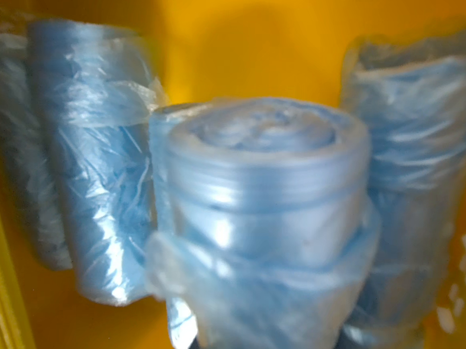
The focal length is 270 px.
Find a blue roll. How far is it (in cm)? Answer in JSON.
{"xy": [93, 79], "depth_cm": 9.3}
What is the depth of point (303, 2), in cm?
9.9
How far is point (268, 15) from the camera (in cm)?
10.4
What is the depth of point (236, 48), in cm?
11.2
